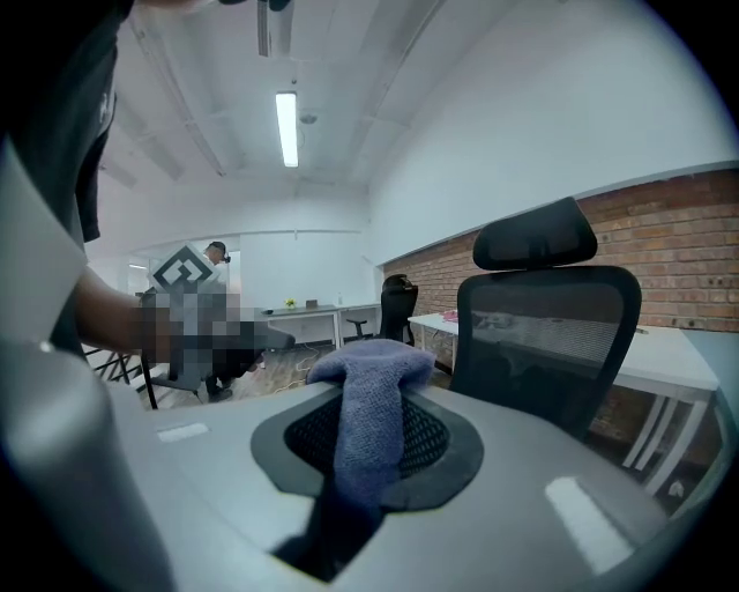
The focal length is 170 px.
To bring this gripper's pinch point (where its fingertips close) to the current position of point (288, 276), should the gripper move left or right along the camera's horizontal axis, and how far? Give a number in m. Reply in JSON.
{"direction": "left", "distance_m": 1.471}

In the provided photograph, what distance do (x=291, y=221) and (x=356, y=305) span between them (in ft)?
6.20

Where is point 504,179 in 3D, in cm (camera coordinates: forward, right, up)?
(84.8, 84.1, 76.3)

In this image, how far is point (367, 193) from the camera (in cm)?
315.0

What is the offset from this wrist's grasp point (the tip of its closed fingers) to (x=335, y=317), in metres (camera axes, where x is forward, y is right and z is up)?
(2.279, -0.535, -0.227)

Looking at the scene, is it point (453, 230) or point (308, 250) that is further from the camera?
point (308, 250)

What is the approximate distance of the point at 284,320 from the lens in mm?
2852

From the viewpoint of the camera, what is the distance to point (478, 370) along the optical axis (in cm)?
45.2

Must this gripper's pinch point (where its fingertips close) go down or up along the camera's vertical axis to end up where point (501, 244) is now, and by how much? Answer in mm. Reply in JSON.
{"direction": "up", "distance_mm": 203}

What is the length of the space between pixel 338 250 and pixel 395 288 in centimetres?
199.4

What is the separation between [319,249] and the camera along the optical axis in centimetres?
294.5

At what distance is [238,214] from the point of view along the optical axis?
245.7cm

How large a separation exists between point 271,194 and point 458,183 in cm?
305.8

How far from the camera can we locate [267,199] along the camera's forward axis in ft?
8.55

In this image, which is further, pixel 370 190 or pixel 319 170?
pixel 370 190

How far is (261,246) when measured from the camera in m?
2.64

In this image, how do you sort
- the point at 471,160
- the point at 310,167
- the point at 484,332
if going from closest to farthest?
the point at 484,332 → the point at 471,160 → the point at 310,167

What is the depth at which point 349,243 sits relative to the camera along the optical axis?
3.10 m

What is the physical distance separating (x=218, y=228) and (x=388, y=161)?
3074mm

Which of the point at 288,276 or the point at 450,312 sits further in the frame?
the point at 288,276

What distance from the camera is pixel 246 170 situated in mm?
2337

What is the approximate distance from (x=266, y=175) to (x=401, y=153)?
7.990 feet

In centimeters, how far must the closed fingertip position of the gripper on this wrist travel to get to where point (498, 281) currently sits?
51.1

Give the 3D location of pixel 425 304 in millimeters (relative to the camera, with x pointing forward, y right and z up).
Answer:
(2070, 622, -90)

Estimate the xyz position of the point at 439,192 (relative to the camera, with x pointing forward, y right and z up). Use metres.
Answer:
(1.438, 0.610, 0.983)

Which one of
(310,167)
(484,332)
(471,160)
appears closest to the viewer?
(484,332)

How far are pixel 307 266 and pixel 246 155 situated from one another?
2232 millimetres
